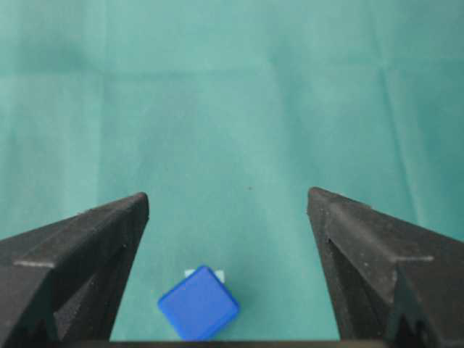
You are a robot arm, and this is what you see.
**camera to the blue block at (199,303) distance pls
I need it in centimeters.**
27.6

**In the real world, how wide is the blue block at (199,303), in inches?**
1.4

